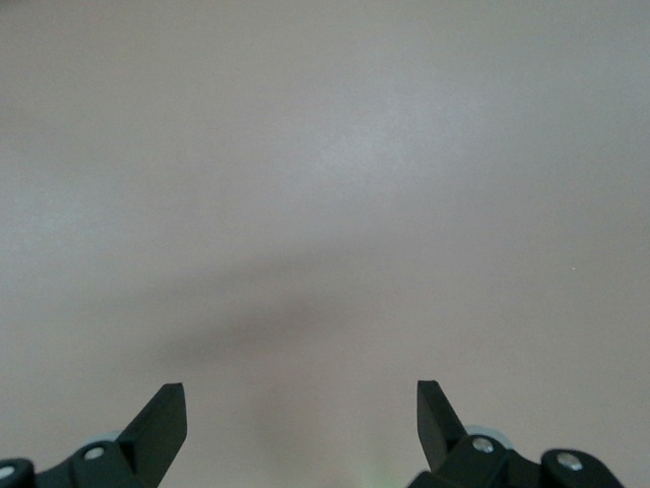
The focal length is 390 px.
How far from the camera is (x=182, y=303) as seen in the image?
0.63 m

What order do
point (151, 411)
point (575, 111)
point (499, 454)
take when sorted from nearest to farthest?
point (499, 454) < point (151, 411) < point (575, 111)

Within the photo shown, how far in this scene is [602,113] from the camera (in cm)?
59.8

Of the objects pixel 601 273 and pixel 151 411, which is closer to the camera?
pixel 151 411

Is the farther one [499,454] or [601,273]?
[601,273]

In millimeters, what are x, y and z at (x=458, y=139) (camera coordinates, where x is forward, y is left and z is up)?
(599, -200, 162)

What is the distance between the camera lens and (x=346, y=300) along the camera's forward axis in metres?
0.62

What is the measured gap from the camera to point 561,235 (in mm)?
603

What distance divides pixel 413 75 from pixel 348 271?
32.0 centimetres

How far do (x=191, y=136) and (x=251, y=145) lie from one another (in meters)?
0.10

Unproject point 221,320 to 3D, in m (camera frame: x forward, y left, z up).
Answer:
(0.631, 0.170, -0.121)

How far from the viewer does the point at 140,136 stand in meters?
0.63

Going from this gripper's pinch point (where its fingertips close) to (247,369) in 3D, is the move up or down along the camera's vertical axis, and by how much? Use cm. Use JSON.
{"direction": "down", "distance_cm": 13.9}

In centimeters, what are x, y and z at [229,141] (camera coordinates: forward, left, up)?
(62.1, 15.6, 16.4)

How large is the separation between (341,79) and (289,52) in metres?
0.09

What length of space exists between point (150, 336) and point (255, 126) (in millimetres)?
375

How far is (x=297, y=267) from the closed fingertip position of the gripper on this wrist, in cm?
46.6

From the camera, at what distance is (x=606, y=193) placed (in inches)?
23.64

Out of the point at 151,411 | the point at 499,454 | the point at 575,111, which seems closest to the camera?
the point at 499,454

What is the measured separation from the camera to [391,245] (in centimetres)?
61.6

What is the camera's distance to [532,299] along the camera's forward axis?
0.61 meters

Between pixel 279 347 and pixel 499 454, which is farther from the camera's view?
pixel 279 347

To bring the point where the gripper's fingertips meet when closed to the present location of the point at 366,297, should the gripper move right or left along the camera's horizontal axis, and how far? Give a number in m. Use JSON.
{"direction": "right", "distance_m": 0.072}

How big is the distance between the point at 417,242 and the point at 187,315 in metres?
0.39

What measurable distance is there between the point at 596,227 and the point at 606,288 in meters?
0.10

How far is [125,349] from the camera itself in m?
0.63

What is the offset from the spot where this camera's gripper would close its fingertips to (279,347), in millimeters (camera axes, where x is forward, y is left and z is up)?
(466, 66, -103)
